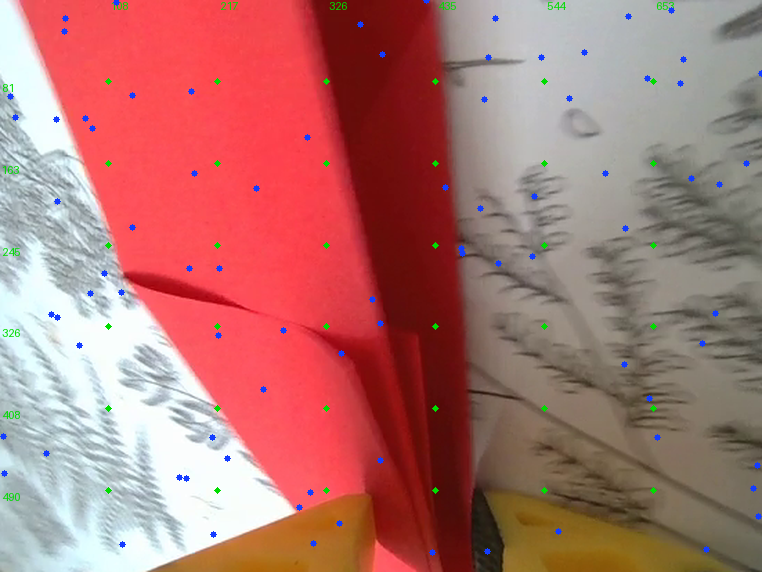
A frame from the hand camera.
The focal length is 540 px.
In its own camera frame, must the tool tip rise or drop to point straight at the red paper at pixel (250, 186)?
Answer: up
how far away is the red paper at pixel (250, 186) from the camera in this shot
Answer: 9.4 centimeters
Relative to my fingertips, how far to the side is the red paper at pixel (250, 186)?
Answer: left 3.0 centimeters
